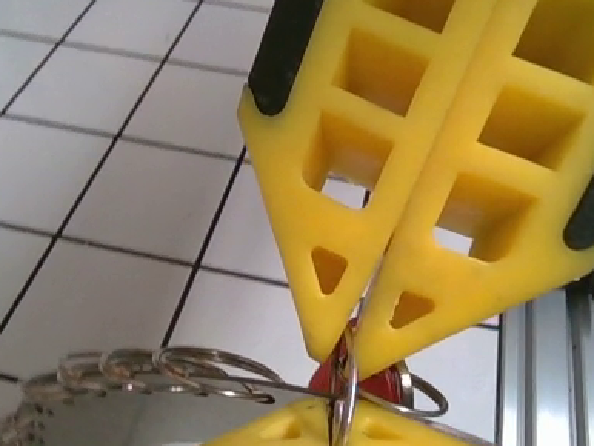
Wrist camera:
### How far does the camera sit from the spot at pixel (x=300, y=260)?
8.3 centimetres

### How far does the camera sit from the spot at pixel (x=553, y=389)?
35.6 centimetres

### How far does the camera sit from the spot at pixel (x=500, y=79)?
7.4 centimetres

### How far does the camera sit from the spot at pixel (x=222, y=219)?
43.0 centimetres

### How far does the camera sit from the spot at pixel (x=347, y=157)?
9.2 centimetres

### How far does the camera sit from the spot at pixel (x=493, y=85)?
7.5 centimetres

